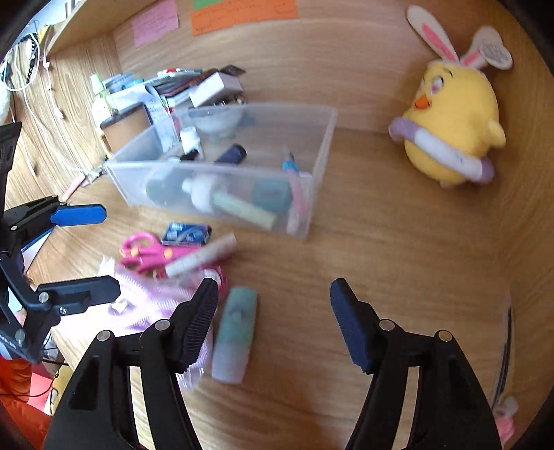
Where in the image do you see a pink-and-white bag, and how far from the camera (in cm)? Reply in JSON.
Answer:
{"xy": [138, 297], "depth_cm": 13.7}

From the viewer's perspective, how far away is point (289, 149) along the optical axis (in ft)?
0.950

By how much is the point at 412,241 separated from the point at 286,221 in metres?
0.127

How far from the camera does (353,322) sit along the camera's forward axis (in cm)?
7.6

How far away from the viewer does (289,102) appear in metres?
0.346

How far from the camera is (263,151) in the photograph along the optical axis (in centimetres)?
30.4

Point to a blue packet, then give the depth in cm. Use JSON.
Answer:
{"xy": [187, 233], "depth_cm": 20.4}

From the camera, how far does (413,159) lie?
0.227 meters

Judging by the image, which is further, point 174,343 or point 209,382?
point 209,382

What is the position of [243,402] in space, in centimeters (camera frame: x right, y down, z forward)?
(-1.9, 11.5, 10.8)

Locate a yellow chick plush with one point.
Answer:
(454, 125)

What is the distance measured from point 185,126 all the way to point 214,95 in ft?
0.242

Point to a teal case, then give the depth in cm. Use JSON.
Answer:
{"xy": [235, 332], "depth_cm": 13.0}

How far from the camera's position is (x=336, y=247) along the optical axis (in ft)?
0.605

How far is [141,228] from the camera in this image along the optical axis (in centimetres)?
22.7

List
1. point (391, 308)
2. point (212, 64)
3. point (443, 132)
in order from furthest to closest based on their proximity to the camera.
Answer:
point (212, 64)
point (443, 132)
point (391, 308)

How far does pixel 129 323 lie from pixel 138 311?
1.3 centimetres

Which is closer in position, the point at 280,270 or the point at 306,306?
the point at 306,306

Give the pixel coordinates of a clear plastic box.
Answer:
[311,145]

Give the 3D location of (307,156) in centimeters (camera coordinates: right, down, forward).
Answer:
(4.9, -10.2, 28.3)

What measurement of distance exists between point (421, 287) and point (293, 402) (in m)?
0.136

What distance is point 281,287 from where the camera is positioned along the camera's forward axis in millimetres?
165

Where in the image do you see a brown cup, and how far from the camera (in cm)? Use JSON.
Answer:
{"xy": [126, 126], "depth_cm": 25.8}
